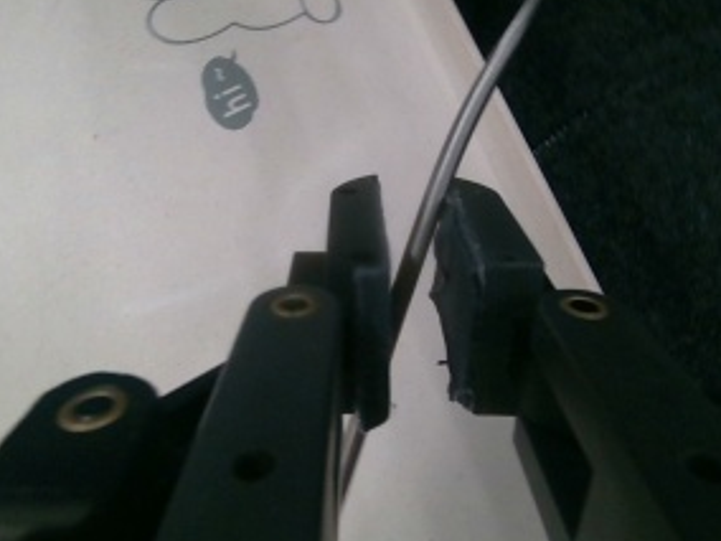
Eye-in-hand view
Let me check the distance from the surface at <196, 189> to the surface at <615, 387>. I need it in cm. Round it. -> My estimate is 16 cm.
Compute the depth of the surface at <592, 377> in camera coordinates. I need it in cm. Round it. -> Estimated at 6 cm.
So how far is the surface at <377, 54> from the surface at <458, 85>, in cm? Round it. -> Looks like 3 cm.
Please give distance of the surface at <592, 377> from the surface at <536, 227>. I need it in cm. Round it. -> My estimate is 12 cm.
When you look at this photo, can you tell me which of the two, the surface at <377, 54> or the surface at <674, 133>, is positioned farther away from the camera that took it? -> The surface at <377, 54> is more distant.
